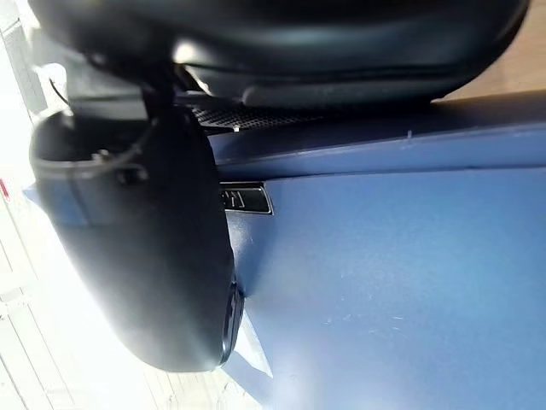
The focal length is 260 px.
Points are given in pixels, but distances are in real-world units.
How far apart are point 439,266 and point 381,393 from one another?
0.068 m

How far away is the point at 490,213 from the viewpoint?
0.175ft

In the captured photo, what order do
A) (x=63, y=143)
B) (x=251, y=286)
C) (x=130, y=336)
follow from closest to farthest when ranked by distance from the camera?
1. (x=63, y=143)
2. (x=130, y=336)
3. (x=251, y=286)

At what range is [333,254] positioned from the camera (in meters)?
0.077

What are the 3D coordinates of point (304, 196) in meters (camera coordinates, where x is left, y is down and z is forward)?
(-0.007, -0.003, 0.072)

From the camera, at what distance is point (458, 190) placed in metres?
0.054

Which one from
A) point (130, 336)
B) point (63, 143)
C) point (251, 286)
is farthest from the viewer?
point (251, 286)

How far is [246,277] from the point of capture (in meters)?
0.106

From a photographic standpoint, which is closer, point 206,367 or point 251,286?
point 206,367

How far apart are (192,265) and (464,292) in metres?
0.068

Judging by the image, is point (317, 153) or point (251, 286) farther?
point (251, 286)

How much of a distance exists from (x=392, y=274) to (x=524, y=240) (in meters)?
0.029

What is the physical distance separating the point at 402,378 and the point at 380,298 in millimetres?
39

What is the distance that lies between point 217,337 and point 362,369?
2.25 inches

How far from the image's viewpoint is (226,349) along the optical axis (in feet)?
0.297

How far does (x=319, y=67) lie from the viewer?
0.173 ft

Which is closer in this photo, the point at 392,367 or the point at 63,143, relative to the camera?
the point at 63,143

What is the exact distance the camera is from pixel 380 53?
49 mm

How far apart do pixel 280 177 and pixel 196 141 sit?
0.079 ft

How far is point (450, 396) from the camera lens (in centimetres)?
8.5

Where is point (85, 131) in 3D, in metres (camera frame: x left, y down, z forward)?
(0.038, -0.015, 0.051)

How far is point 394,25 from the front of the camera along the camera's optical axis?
0.146ft

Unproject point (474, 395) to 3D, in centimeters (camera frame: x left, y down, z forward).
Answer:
(-6.3, 6.0, 8.1)
